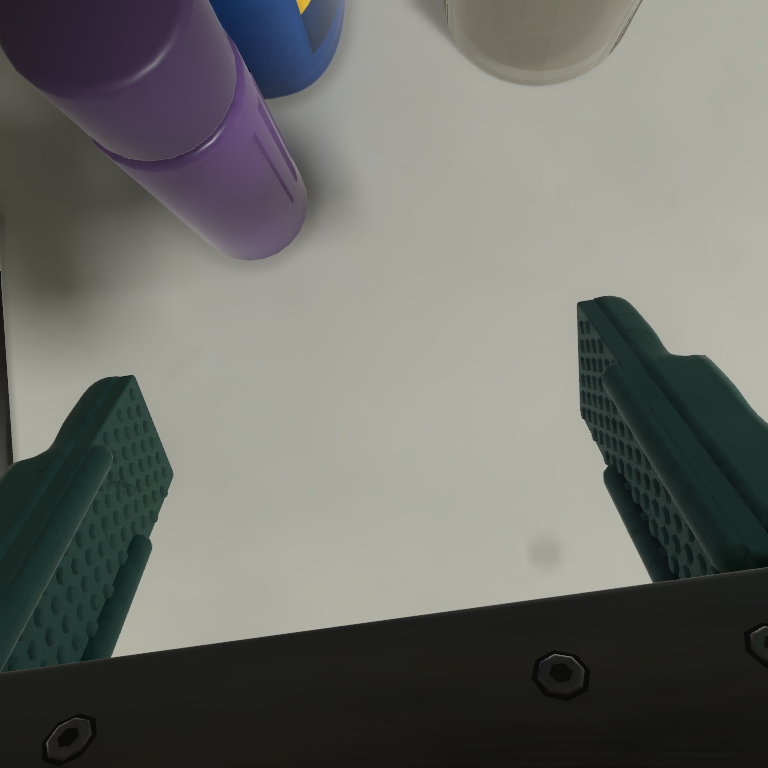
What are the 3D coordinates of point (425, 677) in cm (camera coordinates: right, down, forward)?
(0.4, 2.6, 6.0)

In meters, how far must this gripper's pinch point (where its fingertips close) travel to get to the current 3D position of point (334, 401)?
0.107

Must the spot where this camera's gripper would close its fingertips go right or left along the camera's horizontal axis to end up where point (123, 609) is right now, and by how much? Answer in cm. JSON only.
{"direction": "left", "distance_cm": 4.1}

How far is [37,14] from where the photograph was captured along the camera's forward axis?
0.452 feet

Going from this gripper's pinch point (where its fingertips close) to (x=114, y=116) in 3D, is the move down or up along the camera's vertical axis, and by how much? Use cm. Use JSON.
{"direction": "up", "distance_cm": 5.8}

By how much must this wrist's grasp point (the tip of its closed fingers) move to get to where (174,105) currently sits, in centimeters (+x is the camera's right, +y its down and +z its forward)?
(-4.1, -6.2, -0.4)

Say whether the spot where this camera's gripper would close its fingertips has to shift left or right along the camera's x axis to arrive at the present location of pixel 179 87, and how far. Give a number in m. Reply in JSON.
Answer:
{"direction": "left", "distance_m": 0.039}

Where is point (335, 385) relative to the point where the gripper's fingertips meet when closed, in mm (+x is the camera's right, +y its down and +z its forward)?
(-14, -1, 106)

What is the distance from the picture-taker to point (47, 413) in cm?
26.6

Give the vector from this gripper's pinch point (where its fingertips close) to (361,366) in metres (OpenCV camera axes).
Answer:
(-0.004, -0.009, 0.106)

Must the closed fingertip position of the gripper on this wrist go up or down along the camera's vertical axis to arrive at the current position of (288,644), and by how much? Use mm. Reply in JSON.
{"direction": "down", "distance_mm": 23}

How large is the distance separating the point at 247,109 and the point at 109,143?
1.43 inches

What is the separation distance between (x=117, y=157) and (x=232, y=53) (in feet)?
0.126

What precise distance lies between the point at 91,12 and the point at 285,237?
0.120 m

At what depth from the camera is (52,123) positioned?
274 mm

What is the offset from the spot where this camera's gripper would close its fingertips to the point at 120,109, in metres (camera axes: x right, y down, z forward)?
(-0.050, -0.059, -0.011)

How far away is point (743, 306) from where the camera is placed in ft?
0.827

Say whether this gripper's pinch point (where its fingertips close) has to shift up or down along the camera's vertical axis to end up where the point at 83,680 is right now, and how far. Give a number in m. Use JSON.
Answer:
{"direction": "down", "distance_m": 0.026}

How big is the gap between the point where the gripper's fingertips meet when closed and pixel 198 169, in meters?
0.075

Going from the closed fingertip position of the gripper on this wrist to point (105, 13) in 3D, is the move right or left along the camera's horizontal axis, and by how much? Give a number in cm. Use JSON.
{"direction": "left", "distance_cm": 5.0}
